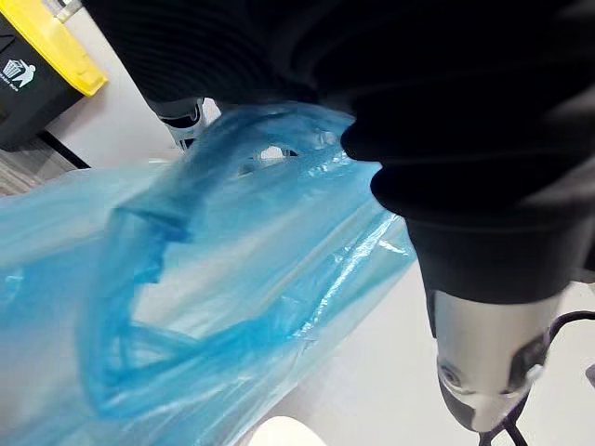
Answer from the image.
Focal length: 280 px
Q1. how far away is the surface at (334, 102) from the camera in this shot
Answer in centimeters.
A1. 6 cm

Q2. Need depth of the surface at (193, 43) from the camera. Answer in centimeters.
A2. 6 cm

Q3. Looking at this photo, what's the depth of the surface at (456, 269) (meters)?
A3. 0.06 m

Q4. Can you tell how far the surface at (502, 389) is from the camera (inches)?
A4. 3 in

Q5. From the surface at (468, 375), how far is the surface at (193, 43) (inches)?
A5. 4 in

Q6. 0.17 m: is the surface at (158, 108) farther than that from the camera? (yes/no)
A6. no

